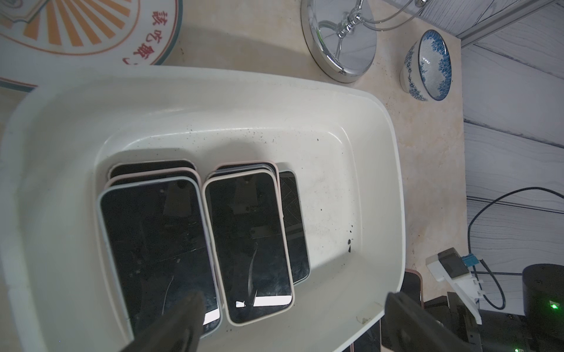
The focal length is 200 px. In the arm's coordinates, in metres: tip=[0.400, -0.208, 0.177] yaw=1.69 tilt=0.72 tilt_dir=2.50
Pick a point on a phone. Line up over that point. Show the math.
Phone: at (241, 206)
Where the gripper would land: (227, 242)
Offset right in the picture ≈ 0.013 m
Offset up in the picture ≈ 0.034 m
Picture right, in the arm's axes = (cos(yaw), sin(yaw)) = (cos(1.69), sin(1.69)) = (-0.119, 0.993)
Picture up, in the arm's axes = (-sin(yaw), cos(yaw)) = (-0.993, -0.119)
Move = offset right · picture right + offset up · picture up = 0.013 · (-0.119, 0.993) + 0.034 · (-0.993, -0.119) = (-0.035, 0.009) m
Target = tip + move = (0.400, -0.208) + (-0.035, 0.009) = (0.365, -0.199) m
Distance to move = √((-0.035)² + 0.009²) = 0.036 m
Lined up to begin with (within 0.02 m)? 0.036 ≥ 0.02, so no
